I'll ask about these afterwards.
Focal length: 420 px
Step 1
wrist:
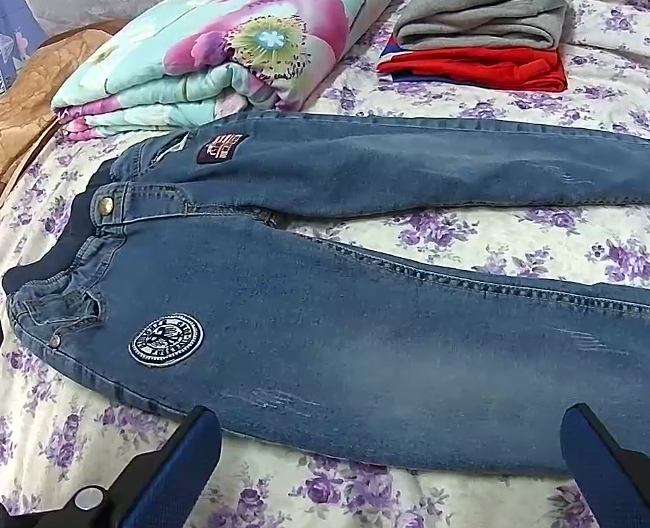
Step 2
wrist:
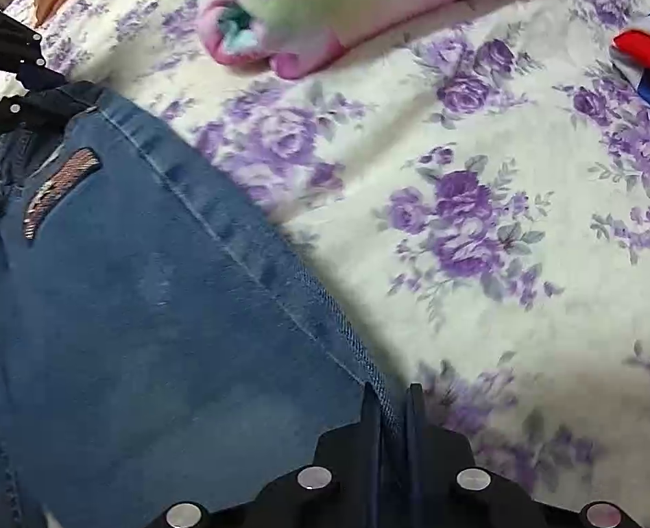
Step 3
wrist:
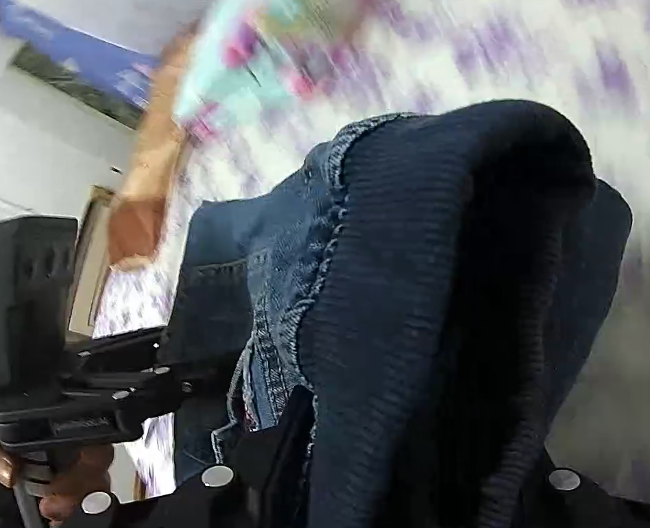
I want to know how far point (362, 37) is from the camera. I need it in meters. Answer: 0.434 m
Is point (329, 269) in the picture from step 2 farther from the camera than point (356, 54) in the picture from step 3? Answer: no
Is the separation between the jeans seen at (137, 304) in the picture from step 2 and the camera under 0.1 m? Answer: no
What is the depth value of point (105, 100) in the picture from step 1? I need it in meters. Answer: 0.506 m
